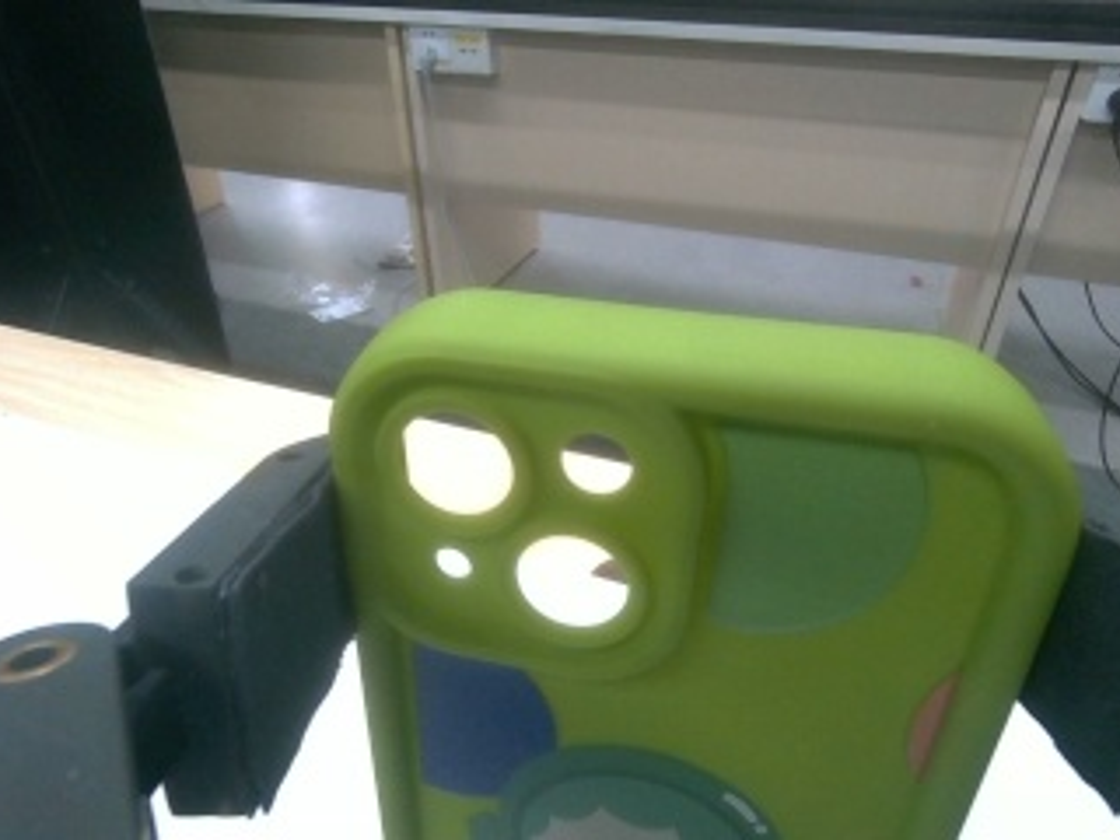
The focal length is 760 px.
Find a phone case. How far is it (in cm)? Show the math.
Pixel: (712, 523)
Edges: (351, 565), (1065, 565)
Apparent size = 1065 − 351 = 714 px
Real size ≈ 7.8 cm
Depth = focal length × real size / apparent size = 760 × 7.8 / 714 = 8.3 cm
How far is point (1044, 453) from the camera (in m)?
0.072
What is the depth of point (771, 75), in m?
1.352
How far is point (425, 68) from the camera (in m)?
1.538
